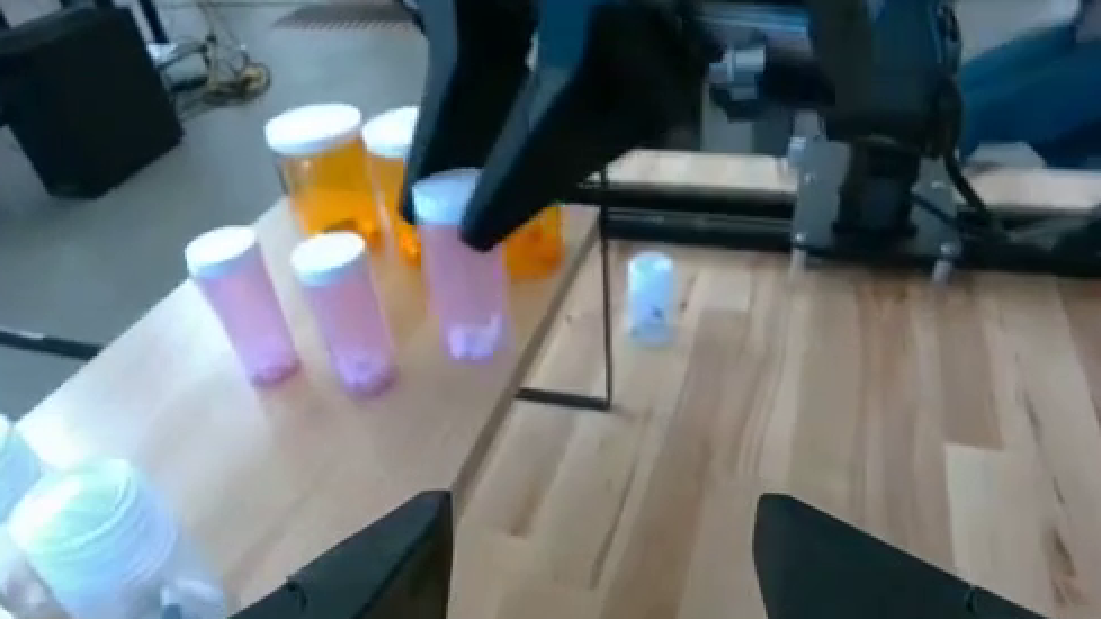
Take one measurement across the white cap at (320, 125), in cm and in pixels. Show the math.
Real size ≈ 4.5 cm
Opposite edges: (269, 143), (361, 112)
Size in the image = √((361 - 269)² + (143 - 112)²) = 97 px
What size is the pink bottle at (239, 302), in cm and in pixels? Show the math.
Real size ≈ 6.5 cm
Opposite edges: (213, 230), (269, 384)
Size in the image = √((269 - 213)² + (384 - 230)²) = 164 px
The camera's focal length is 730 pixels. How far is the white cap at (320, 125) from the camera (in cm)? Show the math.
Depth = focal length × real size / size in the image = 730 × 4.5 / 97 = 33.9 cm
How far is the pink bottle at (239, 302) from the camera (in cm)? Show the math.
Depth = focal length × real size / size in the image = 730 × 6.5 / 164 = 28.9 cm
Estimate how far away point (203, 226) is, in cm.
267.8
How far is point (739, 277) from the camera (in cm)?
59.1
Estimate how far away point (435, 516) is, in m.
0.094
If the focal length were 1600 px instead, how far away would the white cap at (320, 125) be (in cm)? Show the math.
Depth = focal length × real size / size in the image = 1600 × 4.5 / 97 = 74.2 cm
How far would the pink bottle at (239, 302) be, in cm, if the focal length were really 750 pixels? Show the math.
Depth = focal length × real size / size in the image = 750 × 6.5 / 164 = 29.7 cm
